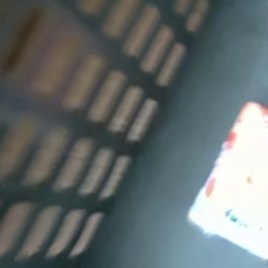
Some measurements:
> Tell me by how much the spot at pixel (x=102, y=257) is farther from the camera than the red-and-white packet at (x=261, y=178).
Depth difference is 63 millimeters.
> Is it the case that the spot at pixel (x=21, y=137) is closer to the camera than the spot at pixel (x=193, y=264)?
yes
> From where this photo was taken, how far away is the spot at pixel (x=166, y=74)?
It's about 289 millimeters away.
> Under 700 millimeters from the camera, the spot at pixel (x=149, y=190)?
yes
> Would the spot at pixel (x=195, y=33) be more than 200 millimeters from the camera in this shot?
yes
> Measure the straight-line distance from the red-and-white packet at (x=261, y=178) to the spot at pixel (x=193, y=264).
The distance is about 80 millimeters.
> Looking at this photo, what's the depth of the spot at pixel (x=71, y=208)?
The depth is 258 millimeters.
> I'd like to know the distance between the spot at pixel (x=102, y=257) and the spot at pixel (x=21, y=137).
About 121 millimeters, straight-line.
